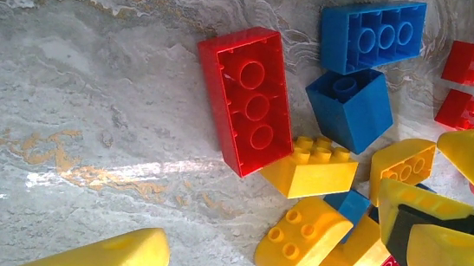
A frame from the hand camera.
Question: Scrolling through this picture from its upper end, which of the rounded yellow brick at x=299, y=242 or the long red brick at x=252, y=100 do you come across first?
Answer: the long red brick

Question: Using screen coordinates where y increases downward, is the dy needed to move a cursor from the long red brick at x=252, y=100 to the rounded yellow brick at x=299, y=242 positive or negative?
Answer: positive

